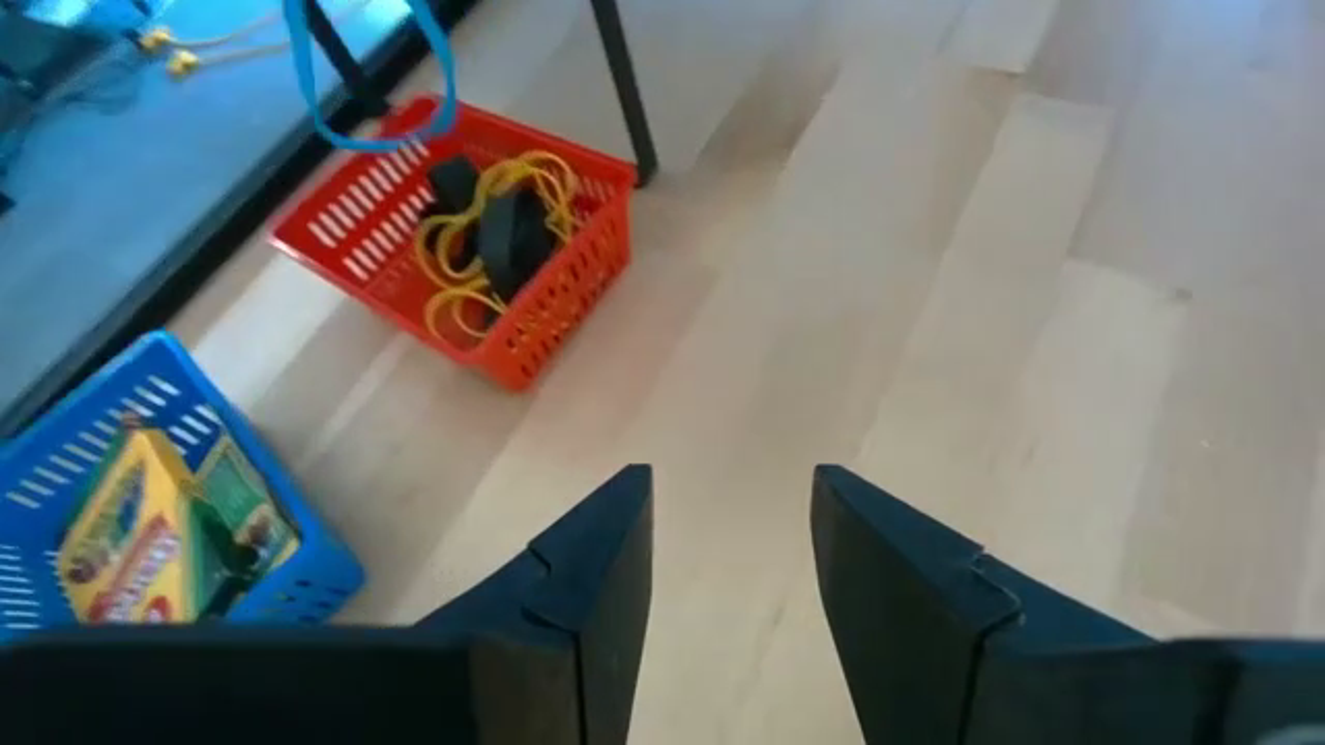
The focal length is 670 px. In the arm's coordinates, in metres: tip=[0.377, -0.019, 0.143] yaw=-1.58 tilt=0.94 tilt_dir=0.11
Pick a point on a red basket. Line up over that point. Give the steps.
Red basket: at (346, 228)
Where the gripper would land: (772, 667)
Offset right in the picture ≈ -0.200 m
Offset up in the picture ≈ 0.212 m
Picture right, in the arm's axes = (cos(yaw), sin(yaw)) = (cos(-1.58), sin(-1.58)) = (-0.009, -1.000)
Picture up, in the arm's axes = (-sin(yaw), cos(yaw)) = (1.000, -0.009)
Move = offset right * picture right + offset up * picture up = -0.200 * (-0.009, -1.000) + 0.212 * (1.000, -0.009) = (0.214, 0.198) m
New position = tip + move = (0.377, -0.019) + (0.214, 0.198) = (0.591, 0.179) m
Length of the move = sqrt(0.214^2 + 0.198^2) = 0.292 m
Lined up before moving (within 0.02 m)? 0.292 >= 0.02, so no
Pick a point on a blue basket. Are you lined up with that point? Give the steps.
Blue basket: at (154, 383)
Where the gripper would land: (772, 667)
Offset right in the picture ≈ -0.267 m
Offset up in the picture ≈ 0.121 m
Picture right, in the arm's axes = (cos(yaw), sin(yaw)) = (cos(-1.58), sin(-1.58)) = (-0.009, -1.000)
Picture up, in the arm's axes = (-sin(yaw), cos(yaw)) = (1.000, -0.009)
Move = offset right * picture right + offset up * picture up = -0.267 * (-0.009, -1.000) + 0.121 * (1.000, -0.009) = (0.123, 0.266) m
New position = tip + move = (0.377, -0.019) + (0.123, 0.266) = (0.500, 0.247) m
Length of the move = sqrt(0.123^2 + 0.266^2) = 0.293 m
Lined up (within 0.02 m)? 0.293 >= 0.02, so no
